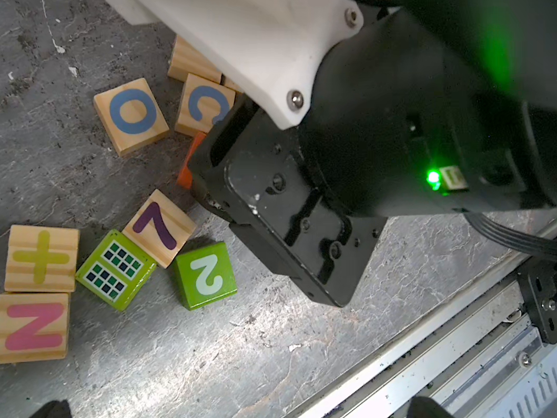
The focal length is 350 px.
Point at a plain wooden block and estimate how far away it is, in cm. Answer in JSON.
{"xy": [161, 226], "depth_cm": 19.0}
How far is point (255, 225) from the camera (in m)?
0.11
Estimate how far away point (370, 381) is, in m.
0.25
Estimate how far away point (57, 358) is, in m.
0.17
